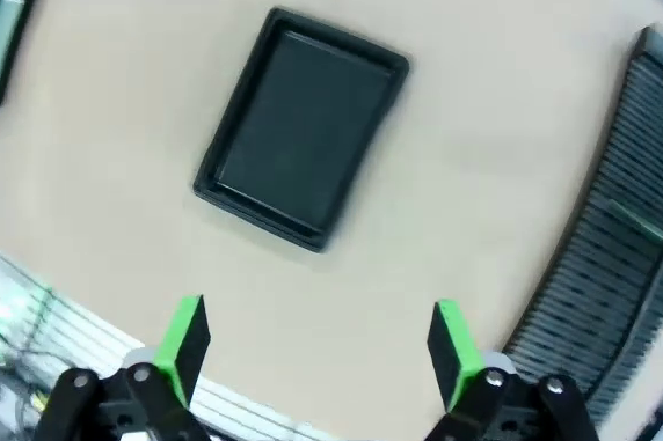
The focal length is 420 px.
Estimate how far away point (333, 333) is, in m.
0.40
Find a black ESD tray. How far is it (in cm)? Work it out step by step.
Position in the image: (318, 87)
Endpoints: (255, 223), (343, 32)
Size in the image = sqrt((343 - 255)^2 + (223 - 32)^2) = 210 px
Physical size ≈ 18.7 cm
Distance = focal length * physical size / size in the image = 420 * 18.7 / 210 = 37.4 cm
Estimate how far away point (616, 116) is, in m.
0.32
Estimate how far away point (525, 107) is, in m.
0.35
